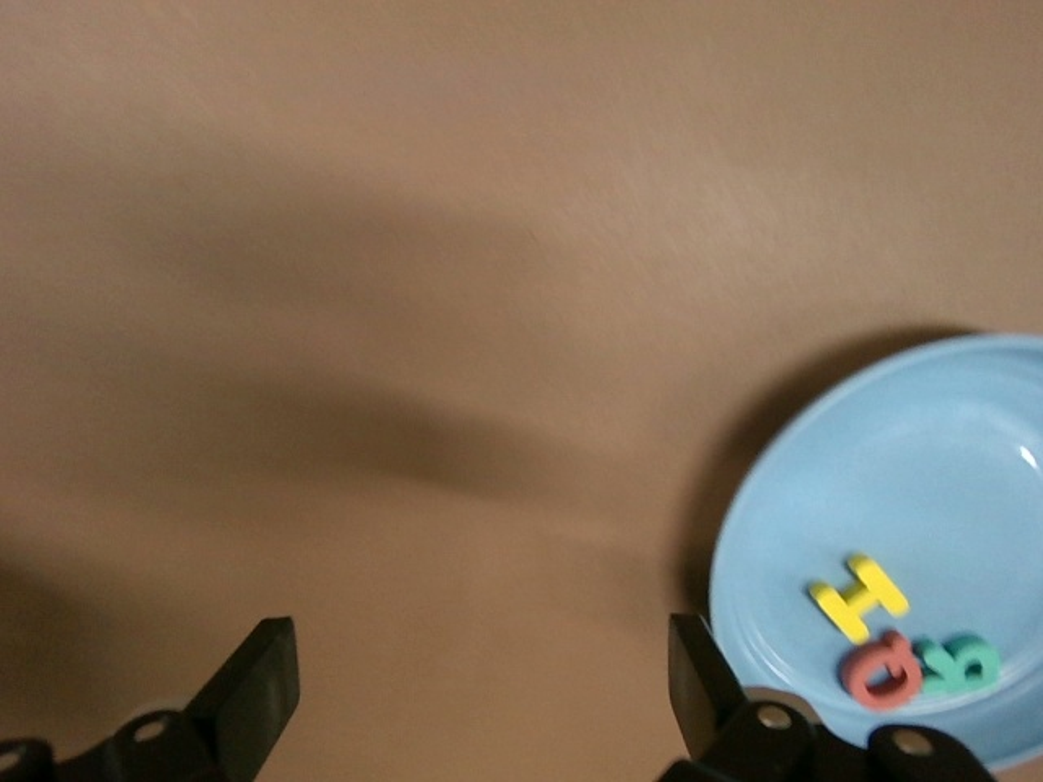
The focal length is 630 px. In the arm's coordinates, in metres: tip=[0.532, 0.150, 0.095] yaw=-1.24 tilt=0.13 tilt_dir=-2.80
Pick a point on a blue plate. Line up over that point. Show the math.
Blue plate: at (913, 473)
Spot straight below the gripper: (495, 479)
Offset right in the picture ≈ 0.173 m
Offset up in the picture ≈ 0.000 m
Picture right, in the arm's axes = (cos(yaw), sin(yaw)) = (cos(-1.24), sin(-1.24)) = (0.325, -0.946)
Picture up, in the arm's axes = (-sin(yaw), cos(yaw)) = (0.946, 0.325)
Move = offset right × picture right + offset up × picture up = 0.173 × (0.325, -0.946) + 0.000 × (0.946, 0.325) = (0.056, -0.164) m
Target = tip + move = (0.532, 0.150) + (0.056, -0.164) = (0.588, -0.014) m
Distance to move = √(0.056² + (-0.164)²) = 0.173 m
Lined up already (within 0.02 m)? 0.173 ≥ 0.02, so no
